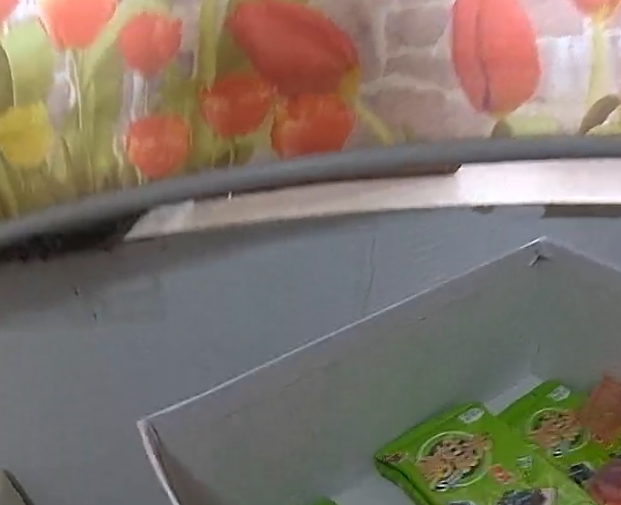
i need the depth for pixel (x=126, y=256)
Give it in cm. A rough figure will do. 46 cm
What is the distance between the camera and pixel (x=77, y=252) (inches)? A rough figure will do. 18 in
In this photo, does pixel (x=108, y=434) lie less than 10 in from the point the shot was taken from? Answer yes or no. no
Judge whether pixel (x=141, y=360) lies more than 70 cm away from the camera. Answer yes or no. no
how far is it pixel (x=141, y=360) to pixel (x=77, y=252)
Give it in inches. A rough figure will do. 5 in
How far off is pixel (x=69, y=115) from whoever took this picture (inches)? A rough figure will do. 14 in
